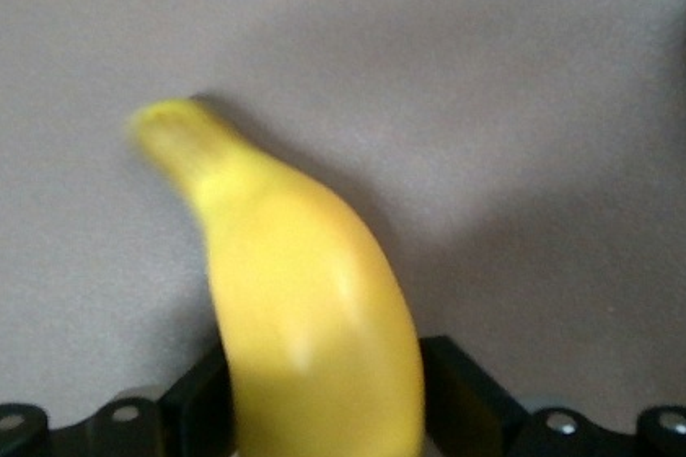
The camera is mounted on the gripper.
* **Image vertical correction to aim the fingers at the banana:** Up
